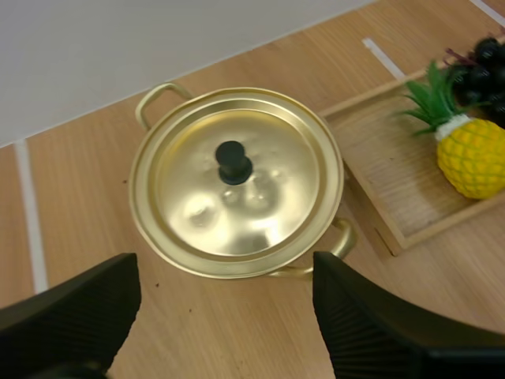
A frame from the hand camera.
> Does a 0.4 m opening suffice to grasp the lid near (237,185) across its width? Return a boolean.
True
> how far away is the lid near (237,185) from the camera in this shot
235 mm
